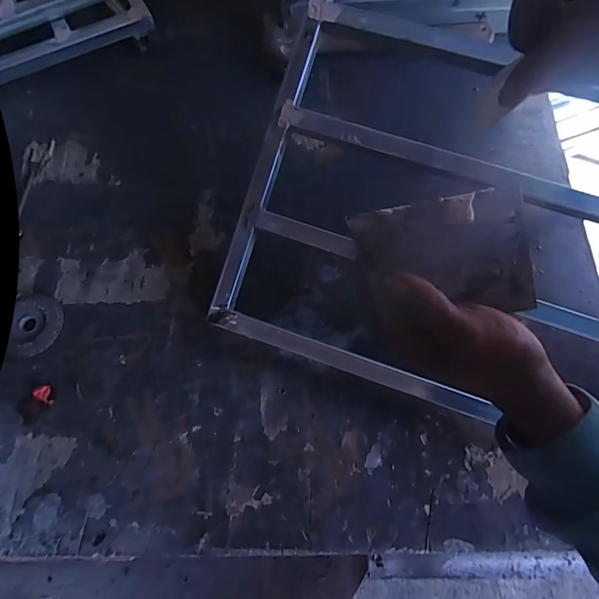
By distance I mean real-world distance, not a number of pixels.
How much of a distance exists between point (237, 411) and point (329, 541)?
15.0 centimetres

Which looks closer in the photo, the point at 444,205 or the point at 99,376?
the point at 444,205

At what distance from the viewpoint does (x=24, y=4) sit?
0.491 metres

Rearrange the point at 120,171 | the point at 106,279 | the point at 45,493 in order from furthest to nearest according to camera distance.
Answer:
the point at 120,171 → the point at 106,279 → the point at 45,493

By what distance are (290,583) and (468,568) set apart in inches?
7.09

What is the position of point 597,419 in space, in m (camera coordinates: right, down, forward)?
(0.187, 0.076, 0.233)

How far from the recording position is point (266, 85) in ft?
1.700

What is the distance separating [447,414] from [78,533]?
37.7 cm

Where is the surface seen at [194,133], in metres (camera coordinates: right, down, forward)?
(-0.143, -0.226, 0.503)

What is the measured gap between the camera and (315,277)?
0.436 meters

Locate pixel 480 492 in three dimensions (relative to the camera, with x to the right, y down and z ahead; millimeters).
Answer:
(178, 190, 366)

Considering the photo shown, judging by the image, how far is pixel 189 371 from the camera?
15.75 inches

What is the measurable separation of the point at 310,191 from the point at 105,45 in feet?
1.183

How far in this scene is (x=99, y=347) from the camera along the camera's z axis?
406 millimetres

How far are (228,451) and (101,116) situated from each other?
463 millimetres

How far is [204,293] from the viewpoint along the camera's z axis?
0.428 m

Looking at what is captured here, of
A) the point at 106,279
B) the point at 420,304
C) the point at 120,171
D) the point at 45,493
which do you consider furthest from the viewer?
the point at 120,171

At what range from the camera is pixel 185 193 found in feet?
1.559

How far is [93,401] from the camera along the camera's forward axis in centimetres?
38.9

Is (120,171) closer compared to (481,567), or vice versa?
(481,567)

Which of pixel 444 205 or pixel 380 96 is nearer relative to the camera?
pixel 444 205

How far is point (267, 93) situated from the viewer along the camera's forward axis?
515mm

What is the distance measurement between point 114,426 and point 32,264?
21.6 cm
